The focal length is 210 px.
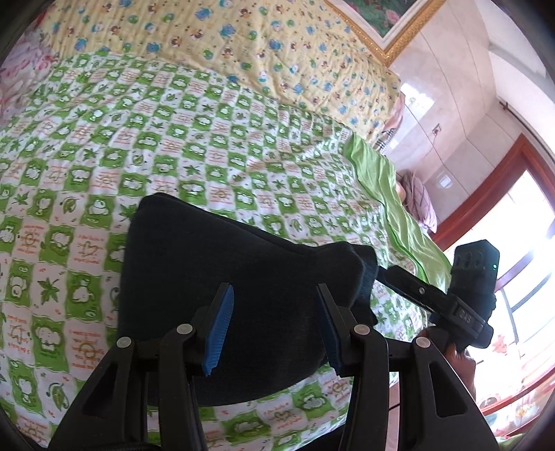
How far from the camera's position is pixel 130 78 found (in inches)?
10.82

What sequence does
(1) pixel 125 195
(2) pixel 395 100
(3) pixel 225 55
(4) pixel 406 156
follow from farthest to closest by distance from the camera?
(4) pixel 406 156 > (2) pixel 395 100 > (3) pixel 225 55 > (1) pixel 125 195

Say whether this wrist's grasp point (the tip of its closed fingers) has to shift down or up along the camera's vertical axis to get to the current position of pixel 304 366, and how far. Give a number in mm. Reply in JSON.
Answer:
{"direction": "down", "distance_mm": 72}

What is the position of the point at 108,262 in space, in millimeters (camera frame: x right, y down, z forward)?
(-156, 28, 157)

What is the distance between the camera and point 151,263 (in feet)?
0.437

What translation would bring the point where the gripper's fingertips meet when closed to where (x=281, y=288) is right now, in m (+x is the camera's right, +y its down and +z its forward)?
(0.007, 0.010, 0.038)

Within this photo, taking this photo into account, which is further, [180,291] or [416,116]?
[416,116]

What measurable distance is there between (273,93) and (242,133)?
21.1cm

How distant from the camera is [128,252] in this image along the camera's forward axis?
0.136 m

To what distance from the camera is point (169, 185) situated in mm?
249

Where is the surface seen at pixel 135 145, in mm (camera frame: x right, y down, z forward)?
(-203, -129, 248)

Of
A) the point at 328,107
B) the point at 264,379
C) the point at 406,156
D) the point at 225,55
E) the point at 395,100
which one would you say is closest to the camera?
the point at 264,379

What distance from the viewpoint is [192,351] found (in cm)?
6.7

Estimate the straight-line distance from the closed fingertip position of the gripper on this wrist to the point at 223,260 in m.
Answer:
0.050

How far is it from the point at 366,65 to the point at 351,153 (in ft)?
1.294

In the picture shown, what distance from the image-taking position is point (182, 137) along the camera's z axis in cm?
31.5

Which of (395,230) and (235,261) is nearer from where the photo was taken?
(235,261)

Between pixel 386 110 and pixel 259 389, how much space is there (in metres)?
0.976

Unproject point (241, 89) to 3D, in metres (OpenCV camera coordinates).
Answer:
(-0.076, -0.351, 0.434)

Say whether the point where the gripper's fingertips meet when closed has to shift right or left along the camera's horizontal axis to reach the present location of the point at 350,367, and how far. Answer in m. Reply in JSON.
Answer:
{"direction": "right", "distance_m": 0.028}

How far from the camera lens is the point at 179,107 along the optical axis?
339 mm

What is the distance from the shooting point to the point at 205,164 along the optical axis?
0.311m

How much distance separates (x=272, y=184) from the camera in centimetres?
37.8

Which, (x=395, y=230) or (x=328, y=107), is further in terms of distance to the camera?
(x=328, y=107)

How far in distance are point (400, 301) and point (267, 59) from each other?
0.634 meters

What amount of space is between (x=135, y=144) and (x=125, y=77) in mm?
211

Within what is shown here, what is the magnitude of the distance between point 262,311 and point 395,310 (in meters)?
0.287
